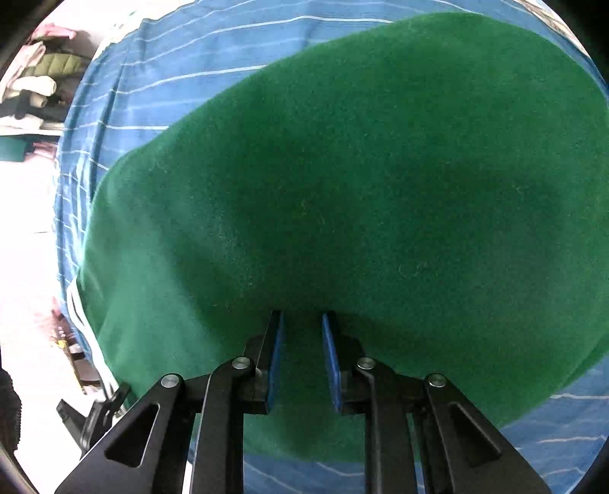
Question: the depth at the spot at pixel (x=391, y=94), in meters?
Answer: The estimated depth of the spot at pixel (x=391, y=94) from the camera is 0.082 m.

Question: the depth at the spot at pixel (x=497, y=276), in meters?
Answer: The estimated depth of the spot at pixel (x=497, y=276) from the camera is 0.084 m.

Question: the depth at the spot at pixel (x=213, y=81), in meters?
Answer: The estimated depth of the spot at pixel (x=213, y=81) from the camera is 0.184 m.

